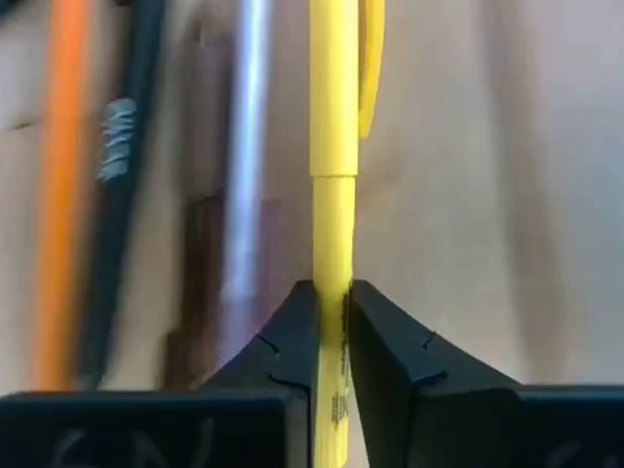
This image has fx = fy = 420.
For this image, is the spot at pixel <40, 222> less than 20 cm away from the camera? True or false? True
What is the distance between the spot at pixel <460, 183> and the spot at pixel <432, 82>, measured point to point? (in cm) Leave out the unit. 2.6
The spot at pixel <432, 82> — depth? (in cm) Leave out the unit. 10.3
